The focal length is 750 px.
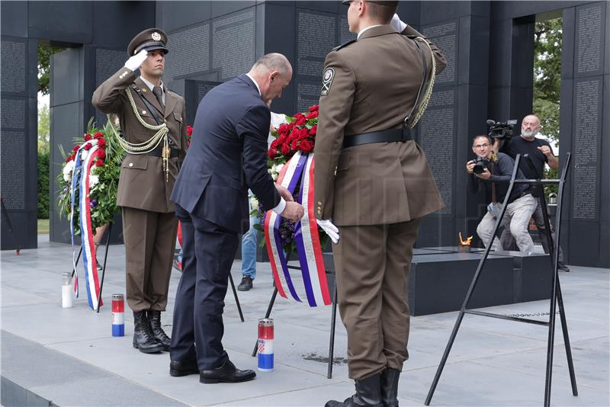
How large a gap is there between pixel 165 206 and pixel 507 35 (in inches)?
322

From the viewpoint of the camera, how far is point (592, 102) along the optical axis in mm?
10438

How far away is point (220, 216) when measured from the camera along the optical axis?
4090 millimetres

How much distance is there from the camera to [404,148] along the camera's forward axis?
348 centimetres

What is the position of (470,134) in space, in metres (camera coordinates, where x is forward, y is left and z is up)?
(11.51, -2.55, 1.06)

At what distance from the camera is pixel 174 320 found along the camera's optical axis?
4.36m

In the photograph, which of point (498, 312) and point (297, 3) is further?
point (297, 3)

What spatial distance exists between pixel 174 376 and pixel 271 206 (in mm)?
1129

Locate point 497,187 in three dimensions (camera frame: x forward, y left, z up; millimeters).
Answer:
(9016, -2322, 189)

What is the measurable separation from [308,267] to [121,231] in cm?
929

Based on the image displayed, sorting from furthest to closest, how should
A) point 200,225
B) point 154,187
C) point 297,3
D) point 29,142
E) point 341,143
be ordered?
point 29,142
point 297,3
point 154,187
point 200,225
point 341,143

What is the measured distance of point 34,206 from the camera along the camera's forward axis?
41.4 feet

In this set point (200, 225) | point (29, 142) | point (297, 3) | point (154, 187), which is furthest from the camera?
point (29, 142)

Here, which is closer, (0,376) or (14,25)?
(0,376)

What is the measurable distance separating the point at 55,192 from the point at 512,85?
27.2ft

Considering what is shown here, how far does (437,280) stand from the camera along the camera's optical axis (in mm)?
6590

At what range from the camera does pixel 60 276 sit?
8.97m

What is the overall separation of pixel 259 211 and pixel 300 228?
56cm

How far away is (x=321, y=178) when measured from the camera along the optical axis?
3400 mm

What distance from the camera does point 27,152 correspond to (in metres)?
12.6

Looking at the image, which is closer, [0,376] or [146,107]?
[0,376]

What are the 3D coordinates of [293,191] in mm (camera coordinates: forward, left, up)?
(4660, 74, 74)

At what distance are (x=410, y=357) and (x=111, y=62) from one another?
1025 centimetres
